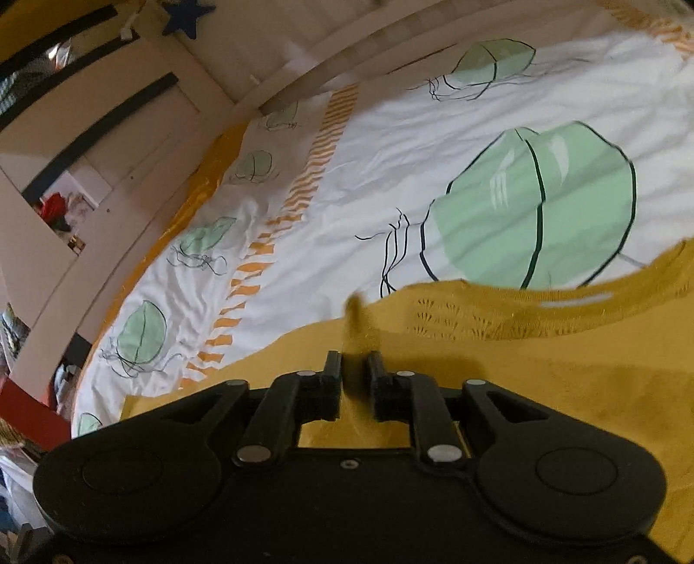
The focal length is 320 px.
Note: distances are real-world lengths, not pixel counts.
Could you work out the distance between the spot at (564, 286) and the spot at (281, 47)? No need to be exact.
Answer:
about 1169 mm
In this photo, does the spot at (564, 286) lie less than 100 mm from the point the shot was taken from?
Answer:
no
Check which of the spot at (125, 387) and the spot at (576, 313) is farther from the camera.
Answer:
the spot at (125, 387)
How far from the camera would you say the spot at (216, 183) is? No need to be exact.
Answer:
about 899 mm
